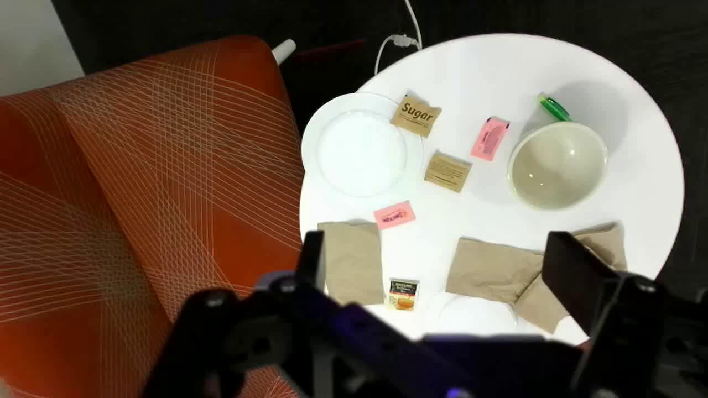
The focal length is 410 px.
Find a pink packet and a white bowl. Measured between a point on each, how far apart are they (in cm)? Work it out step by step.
Pink packet: at (490, 138), depth ≈ 60.4 cm
White bowl: at (558, 166), depth ≈ 61.2 cm
Difference across the image ≈ 11.2 cm
Depth difference = 61.2 - 60.4 = 0.8 cm
Straight-line distance = sqrt(difference across the image^2 + depth difference^2) = sqrt(11.2^2 + 0.8^2) = 11.2 cm
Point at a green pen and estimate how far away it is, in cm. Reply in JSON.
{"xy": [555, 107], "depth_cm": 57.3}
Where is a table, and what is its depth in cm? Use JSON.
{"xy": [644, 221], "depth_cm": 64.8}
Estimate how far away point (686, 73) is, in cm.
117.3
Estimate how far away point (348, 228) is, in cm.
68.3
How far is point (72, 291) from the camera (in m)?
0.867
